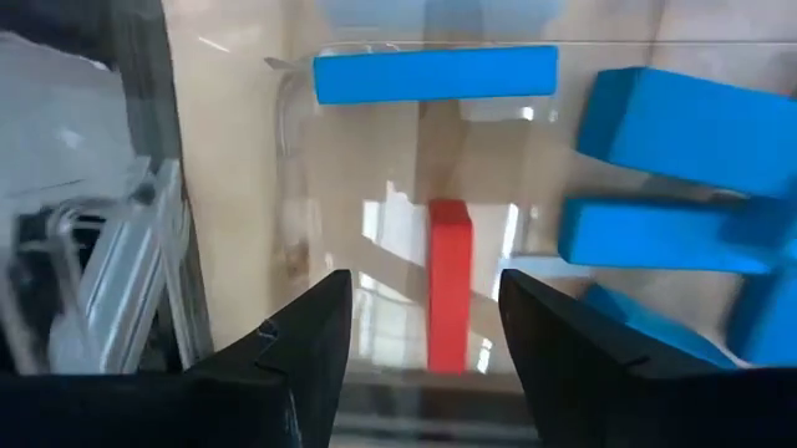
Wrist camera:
If the small solid blue rectangular brick at (425, 75) and the blue rectangular block at (762, 329) were both pushed leftward across the camera's view, which of the small solid blue rectangular brick at (425, 75) or the blue rectangular block at (762, 329) would be in the lead?
(1) the small solid blue rectangular brick
(2) the blue rectangular block
-> (1)
If the arm picks up objects in order from the left of the image to the right, which does it grab first, the blue rectangular block at (762, 329) or the small solid blue rectangular brick at (425, 75)?
(1) the small solid blue rectangular brick
(2) the blue rectangular block
-> (1)
After applying np.flipud to the image, which would appear lower, the red block at (450, 219) or the blue rectangular block at (762, 329)?
(1) the red block
(2) the blue rectangular block
-> (1)
